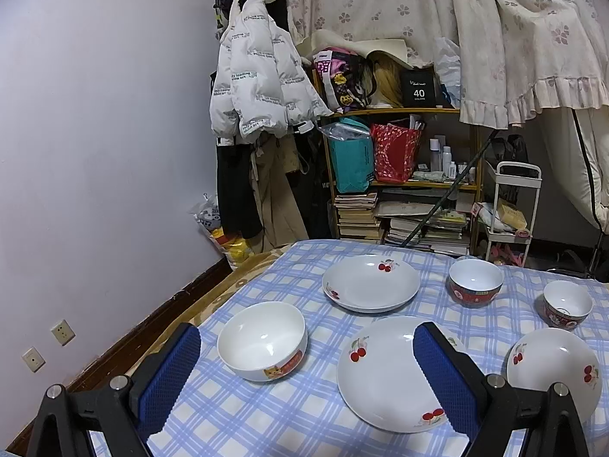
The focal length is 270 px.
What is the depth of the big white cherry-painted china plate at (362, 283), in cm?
52.3
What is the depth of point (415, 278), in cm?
48.4
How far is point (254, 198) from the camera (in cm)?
120.0
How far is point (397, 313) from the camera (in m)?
0.436
